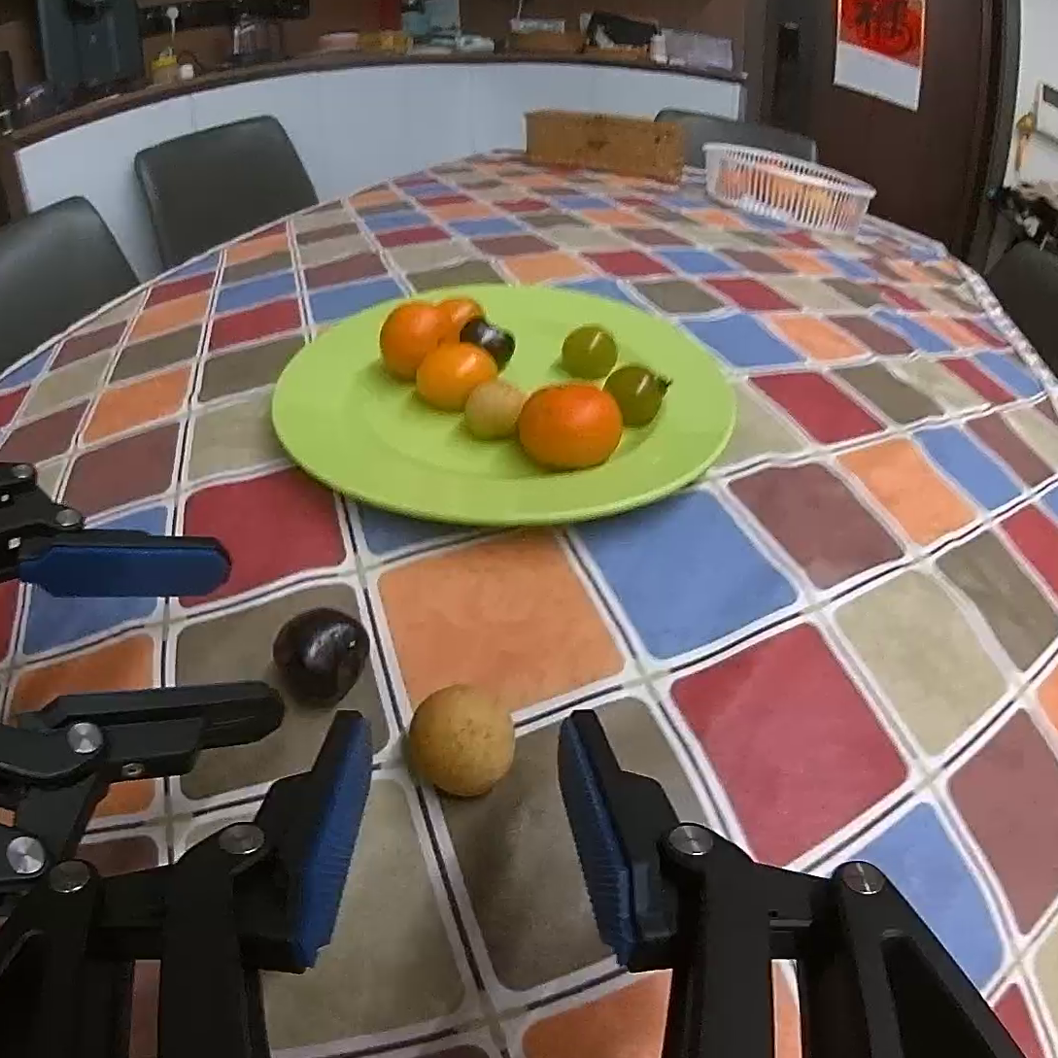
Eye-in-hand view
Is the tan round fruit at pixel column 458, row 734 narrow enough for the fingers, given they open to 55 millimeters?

yes

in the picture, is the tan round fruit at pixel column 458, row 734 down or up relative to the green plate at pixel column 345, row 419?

down

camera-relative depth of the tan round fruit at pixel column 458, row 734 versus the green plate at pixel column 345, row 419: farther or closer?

closer

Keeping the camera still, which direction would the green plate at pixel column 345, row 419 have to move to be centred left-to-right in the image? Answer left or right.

right

